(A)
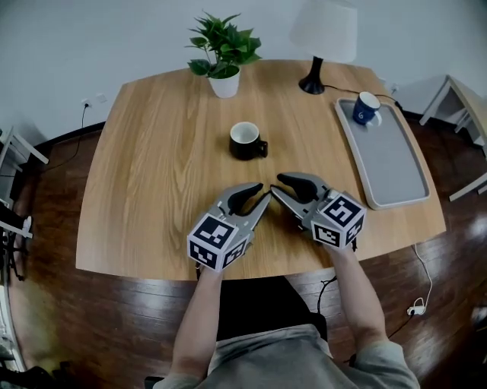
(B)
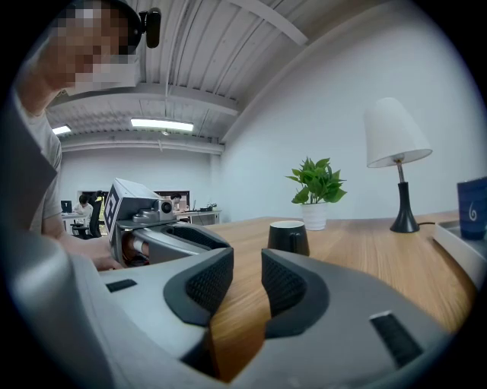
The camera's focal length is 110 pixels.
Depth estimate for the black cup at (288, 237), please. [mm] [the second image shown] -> 186mm
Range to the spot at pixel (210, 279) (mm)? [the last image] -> 69mm
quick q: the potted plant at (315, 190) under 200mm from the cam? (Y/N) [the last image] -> N
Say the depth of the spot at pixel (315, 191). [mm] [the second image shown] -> 377mm
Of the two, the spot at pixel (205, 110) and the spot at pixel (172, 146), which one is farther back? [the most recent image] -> The spot at pixel (172, 146)
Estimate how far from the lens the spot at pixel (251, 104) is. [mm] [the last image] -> 1748mm
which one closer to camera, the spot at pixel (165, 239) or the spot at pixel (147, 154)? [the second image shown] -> The spot at pixel (165, 239)
